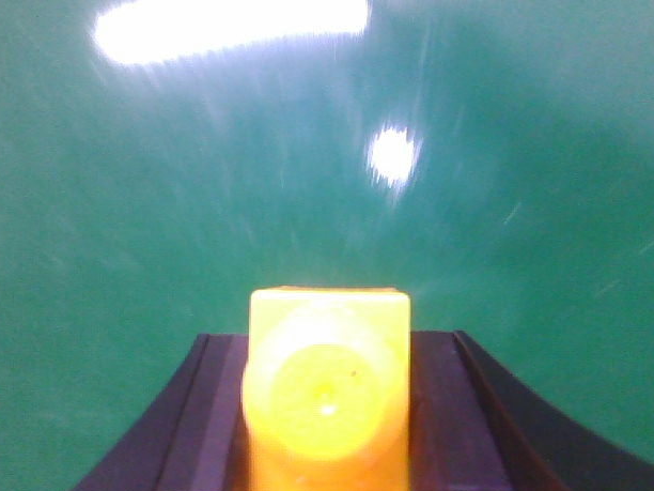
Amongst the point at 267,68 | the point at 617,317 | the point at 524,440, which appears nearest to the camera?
the point at 524,440

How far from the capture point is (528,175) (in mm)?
192

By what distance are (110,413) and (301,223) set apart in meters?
0.095

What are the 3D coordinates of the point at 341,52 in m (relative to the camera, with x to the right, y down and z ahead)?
(0.007, -0.091, 0.248)

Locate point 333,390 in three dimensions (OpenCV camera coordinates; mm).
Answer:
(1, 23, 86)

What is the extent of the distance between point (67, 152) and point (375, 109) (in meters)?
0.124

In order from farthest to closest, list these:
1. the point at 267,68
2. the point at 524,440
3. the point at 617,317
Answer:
the point at 267,68 → the point at 617,317 → the point at 524,440

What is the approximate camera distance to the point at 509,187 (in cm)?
19.1

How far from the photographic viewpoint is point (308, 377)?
0.283 ft

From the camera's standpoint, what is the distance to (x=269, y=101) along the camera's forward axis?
0.749ft

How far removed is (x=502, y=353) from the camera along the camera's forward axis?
185 mm

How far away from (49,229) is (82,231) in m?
0.013

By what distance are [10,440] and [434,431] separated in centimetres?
17.0

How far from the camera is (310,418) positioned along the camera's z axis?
8.7cm

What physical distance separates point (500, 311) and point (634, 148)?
0.256 feet

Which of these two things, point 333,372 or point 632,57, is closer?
point 333,372

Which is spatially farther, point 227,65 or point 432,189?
point 227,65

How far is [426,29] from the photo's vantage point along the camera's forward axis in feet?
0.763

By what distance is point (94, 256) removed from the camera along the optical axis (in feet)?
0.646

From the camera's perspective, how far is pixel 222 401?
0.300ft

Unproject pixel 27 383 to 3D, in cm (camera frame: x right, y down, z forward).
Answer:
(-10.7, 4.9, 19.2)

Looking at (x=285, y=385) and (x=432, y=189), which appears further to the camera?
(x=432, y=189)

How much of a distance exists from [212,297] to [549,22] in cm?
16.5
